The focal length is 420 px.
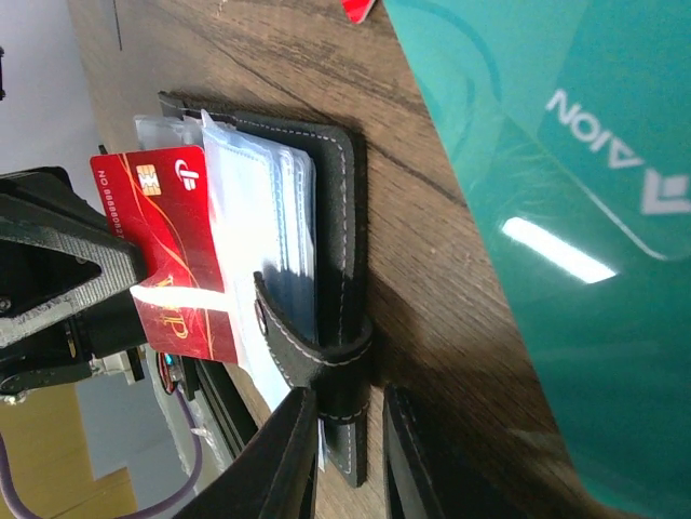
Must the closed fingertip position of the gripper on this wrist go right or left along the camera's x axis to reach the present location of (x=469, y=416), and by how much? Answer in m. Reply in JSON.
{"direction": "right", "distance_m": 0.022}

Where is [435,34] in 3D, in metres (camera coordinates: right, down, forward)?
(0.013, -0.033, 0.061)

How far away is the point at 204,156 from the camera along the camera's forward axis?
5.57 inches

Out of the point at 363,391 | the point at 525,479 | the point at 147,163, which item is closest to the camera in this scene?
the point at 525,479

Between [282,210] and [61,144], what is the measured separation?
2.002 feet

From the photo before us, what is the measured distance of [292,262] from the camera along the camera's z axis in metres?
0.100

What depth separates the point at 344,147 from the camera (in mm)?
83

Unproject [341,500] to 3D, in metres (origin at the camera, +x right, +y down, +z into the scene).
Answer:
(-0.001, 0.084, 0.146)

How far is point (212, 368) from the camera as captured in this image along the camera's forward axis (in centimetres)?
29.7

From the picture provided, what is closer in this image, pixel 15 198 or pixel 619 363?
pixel 619 363

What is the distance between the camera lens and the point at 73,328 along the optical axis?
0.356 m

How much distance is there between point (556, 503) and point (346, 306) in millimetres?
51

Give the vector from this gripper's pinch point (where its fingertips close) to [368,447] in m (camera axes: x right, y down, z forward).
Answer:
(0.005, 0.018, 0.022)

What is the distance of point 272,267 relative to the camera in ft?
0.361

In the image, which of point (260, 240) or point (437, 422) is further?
point (260, 240)

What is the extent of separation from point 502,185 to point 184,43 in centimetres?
15.0

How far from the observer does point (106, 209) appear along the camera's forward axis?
0.529ft

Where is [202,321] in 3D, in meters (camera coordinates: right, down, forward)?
(-0.057, 0.025, 0.171)

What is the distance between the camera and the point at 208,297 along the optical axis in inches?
6.52

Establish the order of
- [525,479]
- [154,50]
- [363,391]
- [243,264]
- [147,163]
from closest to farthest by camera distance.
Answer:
[525,479] → [363,391] → [243,264] → [147,163] → [154,50]

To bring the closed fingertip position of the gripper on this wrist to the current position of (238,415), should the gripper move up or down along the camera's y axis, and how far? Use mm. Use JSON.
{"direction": "down", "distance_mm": 66}

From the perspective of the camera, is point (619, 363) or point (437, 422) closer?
point (619, 363)

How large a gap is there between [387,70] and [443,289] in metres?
0.040

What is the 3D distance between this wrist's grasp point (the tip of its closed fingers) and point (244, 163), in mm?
65

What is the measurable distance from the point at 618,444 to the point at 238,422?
0.251 metres

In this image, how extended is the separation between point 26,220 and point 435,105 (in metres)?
0.166

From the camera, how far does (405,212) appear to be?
79 millimetres
